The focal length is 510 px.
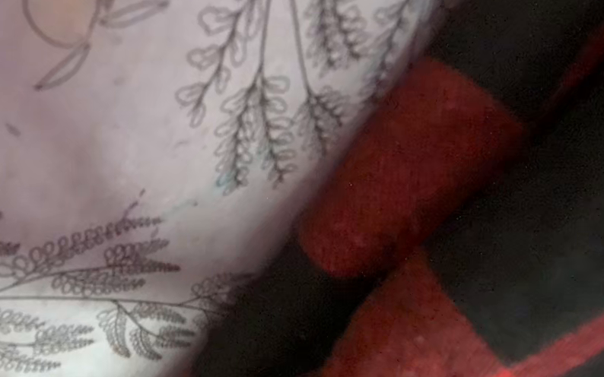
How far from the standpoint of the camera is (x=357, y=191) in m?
0.102

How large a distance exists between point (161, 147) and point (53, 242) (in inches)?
0.87

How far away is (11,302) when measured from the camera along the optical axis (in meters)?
0.074

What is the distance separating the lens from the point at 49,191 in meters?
0.067

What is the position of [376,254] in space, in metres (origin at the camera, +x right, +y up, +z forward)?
(0.012, -0.011, 0.102)

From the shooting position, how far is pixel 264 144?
9.1 centimetres

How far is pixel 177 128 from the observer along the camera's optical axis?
0.076m

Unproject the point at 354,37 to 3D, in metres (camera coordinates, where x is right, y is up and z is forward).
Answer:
(0.007, 0.023, 0.090)

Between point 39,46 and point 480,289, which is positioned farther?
point 480,289

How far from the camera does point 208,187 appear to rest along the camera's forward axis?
8.9 centimetres

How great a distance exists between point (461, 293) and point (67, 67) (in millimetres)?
67

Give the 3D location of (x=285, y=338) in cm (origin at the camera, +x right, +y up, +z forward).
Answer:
(-0.4, -2.8, 10.6)

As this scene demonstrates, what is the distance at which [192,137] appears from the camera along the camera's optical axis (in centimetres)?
7.9

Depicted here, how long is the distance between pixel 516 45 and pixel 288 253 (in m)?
0.051

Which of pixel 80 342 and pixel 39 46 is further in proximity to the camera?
pixel 80 342

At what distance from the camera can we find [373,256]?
0.102 m

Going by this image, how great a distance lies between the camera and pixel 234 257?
10.6 centimetres

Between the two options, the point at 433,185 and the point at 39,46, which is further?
the point at 433,185

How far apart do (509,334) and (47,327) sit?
75 millimetres

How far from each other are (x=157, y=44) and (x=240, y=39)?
0.53 inches

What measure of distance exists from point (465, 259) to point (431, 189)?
14 millimetres
